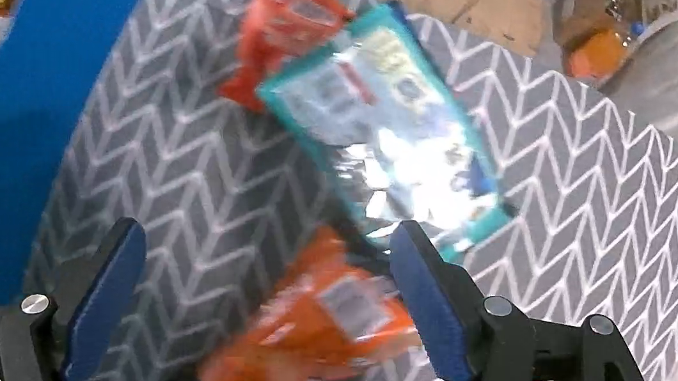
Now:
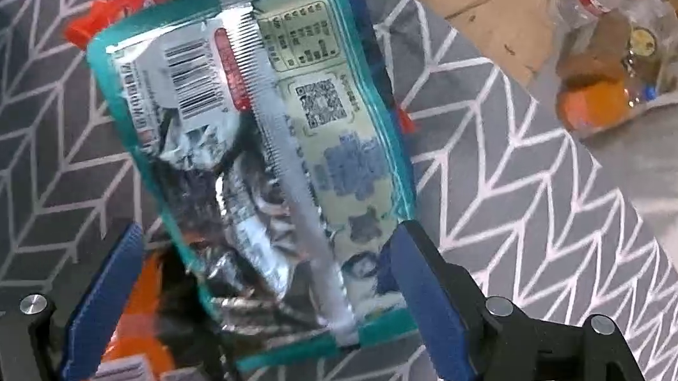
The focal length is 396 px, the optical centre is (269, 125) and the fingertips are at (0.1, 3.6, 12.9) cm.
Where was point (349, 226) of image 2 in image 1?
[444, 156]
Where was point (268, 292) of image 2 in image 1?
[408, 215]
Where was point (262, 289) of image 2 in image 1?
[405, 214]
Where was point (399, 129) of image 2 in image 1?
[454, 97]
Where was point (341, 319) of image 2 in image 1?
[452, 227]
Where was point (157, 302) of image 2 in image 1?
[337, 246]
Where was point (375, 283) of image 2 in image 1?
[470, 192]
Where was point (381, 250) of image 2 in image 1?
[466, 169]
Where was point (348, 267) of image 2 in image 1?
[451, 184]
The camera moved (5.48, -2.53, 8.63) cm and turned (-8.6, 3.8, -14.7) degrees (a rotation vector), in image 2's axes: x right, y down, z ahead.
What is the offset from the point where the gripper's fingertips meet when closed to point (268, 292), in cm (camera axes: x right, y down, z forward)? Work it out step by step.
Same point in image 1: (408, 215)
Lens distortion: small
Corrected for the turn = (408, 215) rotated by (8.6, -3.8, 14.7) degrees = (357, 181)
Shift in y = 181 − 292 = -111 px
Pixels from centre = 181 − 125 = 56 px
Depth = (focal length × move down − pixels from centre × move ahead) / shift = (396 × (-2.53) − 56 × 8.63) / (-111) = (-1001.88 − 483.28) / (-111) = -1485.16 / (-111) = 13.4 cm
Right of the camera ≈ 0.0 cm
Down from the camera ≈ 6.0 cm
From the fingertips = (right, down, depth) − fingertips = (0.0, 6.0, 13.4) − (0.1, 3.6, 12.9) = (-0.1, 2.4, 0.5) cm
Is that point where the fingertips would close? no
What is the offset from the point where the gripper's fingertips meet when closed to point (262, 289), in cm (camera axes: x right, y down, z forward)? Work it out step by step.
Same point in image 1: (405, 214)
Lens distortion: small
Corrected for the turn = (405, 214) rotated by (8.6, -3.8, 14.7) degrees = (355, 179)
Shift in y = 179 − 289 = -110 px
Pixels from centre = 179 − 125 = 54 px
Depth = (focal length × move down − pixels from centre × move ahead) / shift = (396 × (-2.53) − 54 × 8.63) / (-110) = (-1001.88 − 466.02) / (-110) = -1467.9 / (-110) = 13.3 cm
Right of the camera ≈ -0.2 cm
Down from the camera ≈ 5.9 cm
From the fingertips = (right, down, depth) − fingertips = (-0.2, 5.9, 13.3) − (0.1, 3.6, 12.9) = (-0.3, 2.3, 0.4) cm
Is that point where the fingertips would close? no
